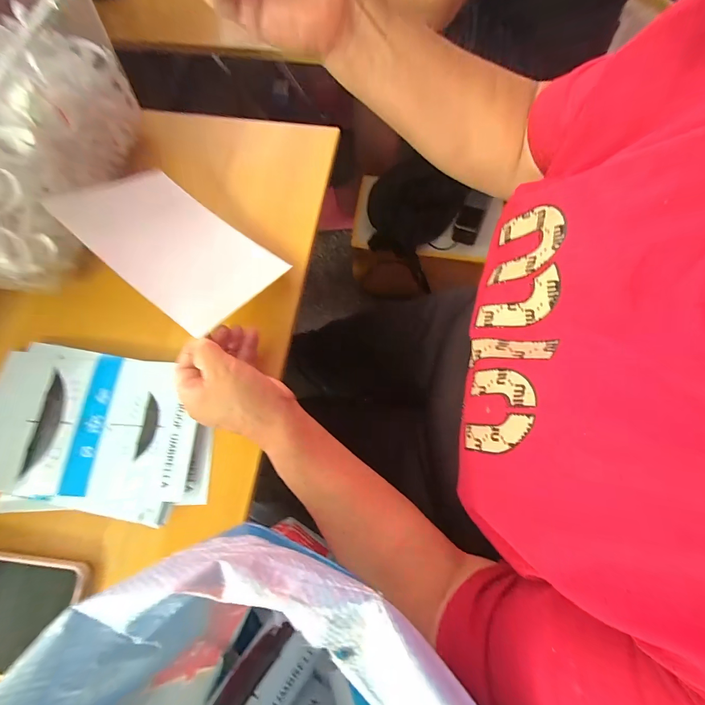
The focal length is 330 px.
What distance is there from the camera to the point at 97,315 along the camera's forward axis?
33.5cm

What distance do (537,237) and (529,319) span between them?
51 millimetres

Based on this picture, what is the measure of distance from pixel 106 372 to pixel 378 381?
327mm

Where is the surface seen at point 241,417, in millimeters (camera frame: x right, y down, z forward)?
(-81, 47, 240)

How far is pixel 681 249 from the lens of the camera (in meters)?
0.142

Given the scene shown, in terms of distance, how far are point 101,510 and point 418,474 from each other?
315 mm

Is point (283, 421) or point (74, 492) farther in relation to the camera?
point (74, 492)

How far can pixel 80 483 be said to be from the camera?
27.5cm

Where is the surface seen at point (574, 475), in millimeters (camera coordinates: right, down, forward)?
(93, 52, 138)

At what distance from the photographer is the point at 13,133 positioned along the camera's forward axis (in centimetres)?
26.9

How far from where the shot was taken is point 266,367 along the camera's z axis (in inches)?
11.79

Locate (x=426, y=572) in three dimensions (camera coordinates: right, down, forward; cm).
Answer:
(4.8, 14.3, 21.4)

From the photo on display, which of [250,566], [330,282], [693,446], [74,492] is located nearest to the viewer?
[693,446]

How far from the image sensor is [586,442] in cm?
13.8

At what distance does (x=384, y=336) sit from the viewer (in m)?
0.516

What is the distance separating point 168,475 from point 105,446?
6.2cm

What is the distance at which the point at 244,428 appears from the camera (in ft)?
0.796

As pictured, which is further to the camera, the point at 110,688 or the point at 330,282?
the point at 330,282

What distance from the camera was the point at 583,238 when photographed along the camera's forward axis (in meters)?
0.175

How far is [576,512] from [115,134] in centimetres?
52.5

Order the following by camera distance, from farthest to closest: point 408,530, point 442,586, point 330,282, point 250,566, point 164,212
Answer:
point 330,282 > point 164,212 > point 408,530 > point 442,586 > point 250,566

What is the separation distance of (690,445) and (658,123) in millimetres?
156

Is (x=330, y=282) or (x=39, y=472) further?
(x=330, y=282)
